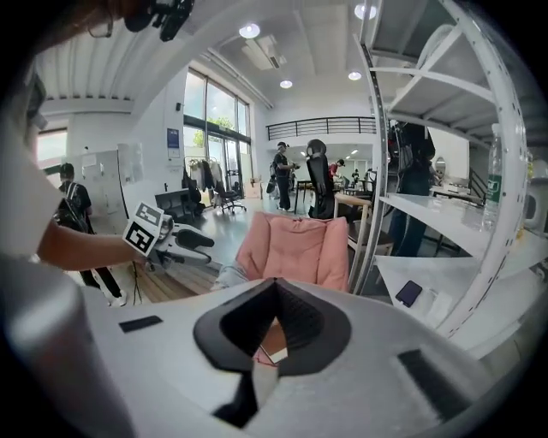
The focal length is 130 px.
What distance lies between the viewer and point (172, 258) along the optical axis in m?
0.23

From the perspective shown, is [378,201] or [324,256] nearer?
[378,201]

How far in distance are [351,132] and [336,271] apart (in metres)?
5.99

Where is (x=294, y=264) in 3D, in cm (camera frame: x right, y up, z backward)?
(12.8, -30.7, -80.4)

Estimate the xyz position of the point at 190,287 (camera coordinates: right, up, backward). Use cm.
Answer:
(-83.0, -68.7, -105.5)

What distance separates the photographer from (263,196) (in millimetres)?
5149

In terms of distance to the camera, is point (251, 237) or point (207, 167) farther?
point (207, 167)

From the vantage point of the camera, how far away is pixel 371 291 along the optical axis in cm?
77.7

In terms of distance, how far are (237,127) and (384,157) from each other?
5.51 metres

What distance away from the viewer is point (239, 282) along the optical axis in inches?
24.92

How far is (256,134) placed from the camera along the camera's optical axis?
501.4 cm

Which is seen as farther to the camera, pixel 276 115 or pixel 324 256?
pixel 276 115

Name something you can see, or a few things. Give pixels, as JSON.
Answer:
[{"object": "book", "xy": [272, 343]}]

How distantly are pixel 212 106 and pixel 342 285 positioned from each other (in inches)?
209.09

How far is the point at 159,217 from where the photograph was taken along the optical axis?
8.85 inches

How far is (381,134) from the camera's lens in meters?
0.45

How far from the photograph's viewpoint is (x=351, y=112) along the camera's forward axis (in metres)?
3.99

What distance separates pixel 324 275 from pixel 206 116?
15.906 feet
